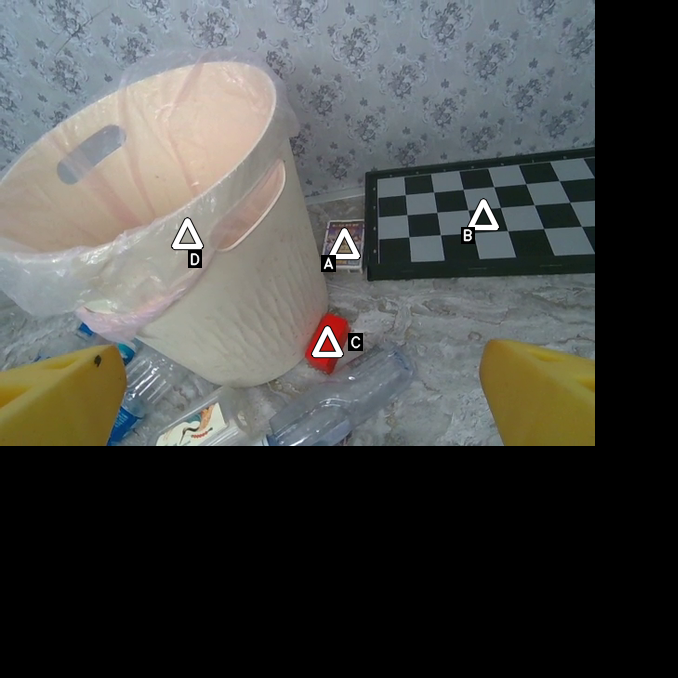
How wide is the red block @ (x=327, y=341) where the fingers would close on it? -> about 3.9 cm
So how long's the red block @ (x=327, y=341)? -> about 6.6 cm
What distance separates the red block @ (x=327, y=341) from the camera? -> about 42.7 cm
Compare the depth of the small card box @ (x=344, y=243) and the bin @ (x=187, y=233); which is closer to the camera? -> the bin
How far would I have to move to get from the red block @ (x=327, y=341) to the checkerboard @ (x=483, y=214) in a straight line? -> about 26.3 cm
